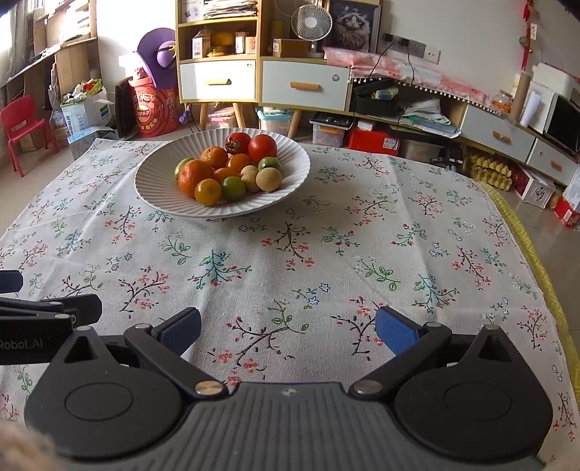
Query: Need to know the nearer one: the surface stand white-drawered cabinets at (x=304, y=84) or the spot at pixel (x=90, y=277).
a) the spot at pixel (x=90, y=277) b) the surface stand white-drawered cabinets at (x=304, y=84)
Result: a
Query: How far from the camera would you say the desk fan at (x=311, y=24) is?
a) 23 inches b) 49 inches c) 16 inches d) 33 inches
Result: d
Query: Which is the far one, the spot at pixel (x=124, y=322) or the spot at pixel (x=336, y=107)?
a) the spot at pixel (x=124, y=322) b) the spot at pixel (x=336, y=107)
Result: b
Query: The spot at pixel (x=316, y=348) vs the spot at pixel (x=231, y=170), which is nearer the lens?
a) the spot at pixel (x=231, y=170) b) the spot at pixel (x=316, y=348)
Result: b
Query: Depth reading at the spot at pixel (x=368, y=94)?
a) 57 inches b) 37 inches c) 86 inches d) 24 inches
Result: b
